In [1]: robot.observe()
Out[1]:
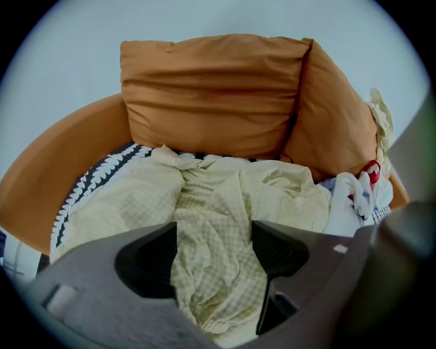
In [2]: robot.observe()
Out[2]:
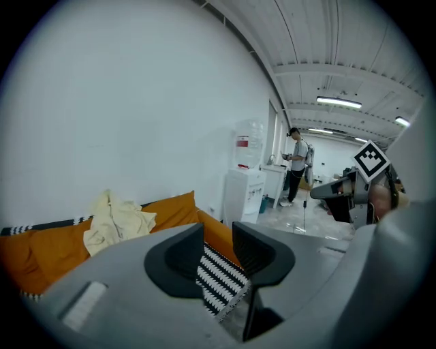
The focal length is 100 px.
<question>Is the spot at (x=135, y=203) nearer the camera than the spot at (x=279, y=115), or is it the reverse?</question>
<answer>The spot at (x=135, y=203).</answer>
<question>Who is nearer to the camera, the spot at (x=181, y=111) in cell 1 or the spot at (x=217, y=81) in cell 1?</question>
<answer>The spot at (x=217, y=81) in cell 1.</answer>
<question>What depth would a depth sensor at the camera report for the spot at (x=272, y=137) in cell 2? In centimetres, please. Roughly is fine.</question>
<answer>298 cm.</answer>
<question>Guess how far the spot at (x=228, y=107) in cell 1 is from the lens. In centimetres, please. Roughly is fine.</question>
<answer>18 cm.</answer>
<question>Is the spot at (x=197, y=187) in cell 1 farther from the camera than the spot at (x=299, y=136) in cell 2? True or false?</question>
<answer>False.</answer>
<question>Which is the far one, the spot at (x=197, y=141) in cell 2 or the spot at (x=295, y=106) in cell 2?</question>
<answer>The spot at (x=295, y=106) in cell 2.</answer>
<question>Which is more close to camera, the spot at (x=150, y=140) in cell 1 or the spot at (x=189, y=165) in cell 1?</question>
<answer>The spot at (x=189, y=165) in cell 1.</answer>
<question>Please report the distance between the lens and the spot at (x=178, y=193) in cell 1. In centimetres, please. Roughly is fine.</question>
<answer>14 cm.</answer>
